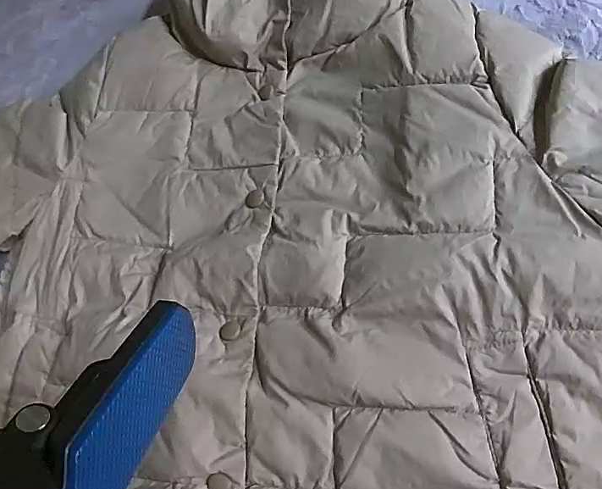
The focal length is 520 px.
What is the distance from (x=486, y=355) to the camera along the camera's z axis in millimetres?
294

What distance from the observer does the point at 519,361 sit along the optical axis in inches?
11.33

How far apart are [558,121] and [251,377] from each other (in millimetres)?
270

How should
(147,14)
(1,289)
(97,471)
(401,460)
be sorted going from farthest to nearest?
(147,14)
(1,289)
(401,460)
(97,471)

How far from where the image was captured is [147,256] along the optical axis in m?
0.39

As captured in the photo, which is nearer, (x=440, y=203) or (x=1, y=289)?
(x=440, y=203)

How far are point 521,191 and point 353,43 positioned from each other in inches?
7.15

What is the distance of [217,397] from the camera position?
0.31m

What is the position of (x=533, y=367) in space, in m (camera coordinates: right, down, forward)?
(0.135, 0.079, 0.285)

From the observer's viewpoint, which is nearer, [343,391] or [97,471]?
[97,471]

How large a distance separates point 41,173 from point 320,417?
33.5 centimetres

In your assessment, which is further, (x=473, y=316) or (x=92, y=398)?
(x=473, y=316)

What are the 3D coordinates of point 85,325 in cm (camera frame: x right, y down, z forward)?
(-16.5, 6.5, 36.9)

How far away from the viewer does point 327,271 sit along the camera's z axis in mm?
337

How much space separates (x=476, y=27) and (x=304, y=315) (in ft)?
0.86

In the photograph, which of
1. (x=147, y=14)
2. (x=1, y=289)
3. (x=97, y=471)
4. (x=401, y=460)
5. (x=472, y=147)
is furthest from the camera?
(x=147, y=14)

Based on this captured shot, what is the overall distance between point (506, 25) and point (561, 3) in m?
0.08

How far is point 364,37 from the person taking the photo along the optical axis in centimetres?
39.0

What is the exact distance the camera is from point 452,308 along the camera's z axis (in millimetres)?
306

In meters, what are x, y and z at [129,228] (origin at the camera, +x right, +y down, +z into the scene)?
(-0.139, -0.009, 0.404)

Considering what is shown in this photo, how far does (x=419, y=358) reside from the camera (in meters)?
0.30

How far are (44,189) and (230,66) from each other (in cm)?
20.8

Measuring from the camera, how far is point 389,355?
305mm
